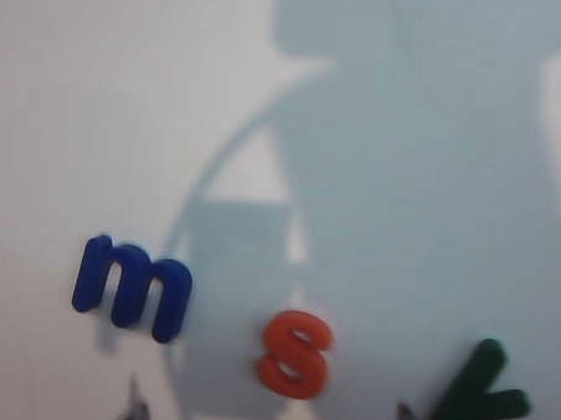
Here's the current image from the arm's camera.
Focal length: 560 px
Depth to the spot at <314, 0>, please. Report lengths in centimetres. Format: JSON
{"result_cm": 16}
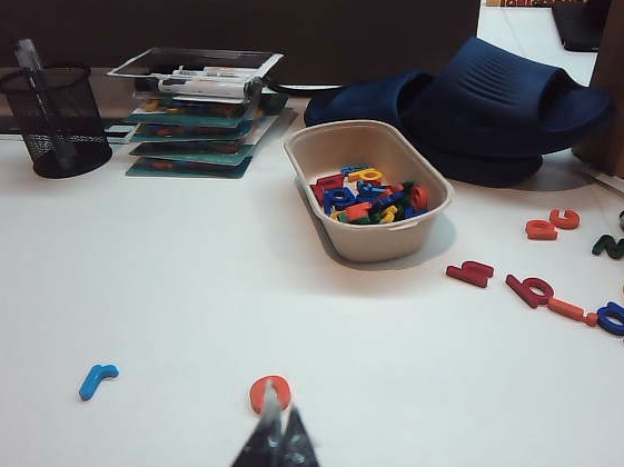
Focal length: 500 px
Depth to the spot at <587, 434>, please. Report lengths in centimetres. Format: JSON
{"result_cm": 28}
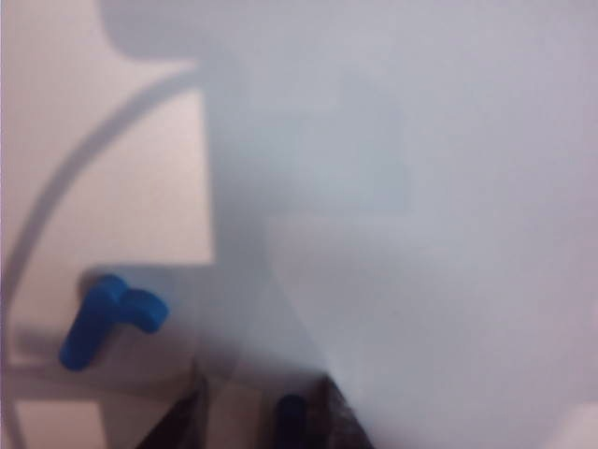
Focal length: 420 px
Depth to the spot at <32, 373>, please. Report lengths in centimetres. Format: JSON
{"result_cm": 10}
